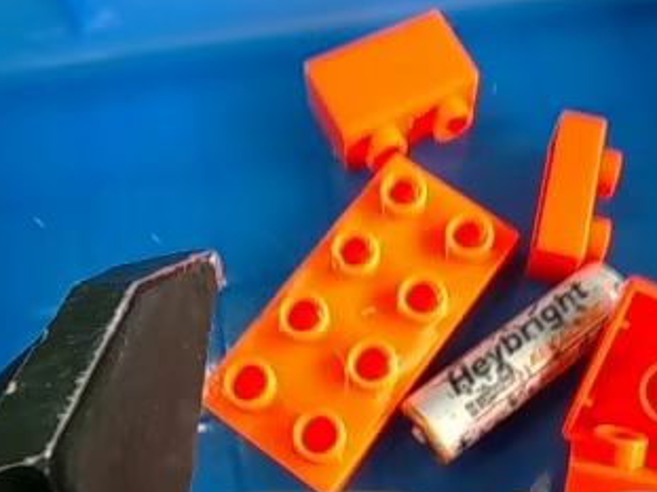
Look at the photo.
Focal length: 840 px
[request] In this picture, how far from the camera is the eight-stud flat brick @ (360, 324)?
[reply] 155 millimeters
[request] closer to camera: the spot at (408, 134) or the slim silver battery @ (514, 355)?
[reply] the slim silver battery @ (514, 355)
[request] Checking: how far is the slim silver battery @ (514, 355) from the eight-stud flat brick @ (360, 324)?
[reply] 29 millimeters
[request] Okay, the spot at (36, 66) versus the spot at (381, 226): which one's closer to the camera?
[reply] the spot at (381, 226)
[request] Estimate depth: the spot at (598, 250).
[reply] 160 millimeters
[request] What is the distance between the camera and the spot at (353, 387)?
[reply] 149 millimeters
[request] Based on this photo, what's the distance between the spot at (598, 250) and the spot at (353, 387)?
[reply] 55 millimeters
[request] Distance of the spot at (222, 482) from the lens?
[reply] 161 millimeters
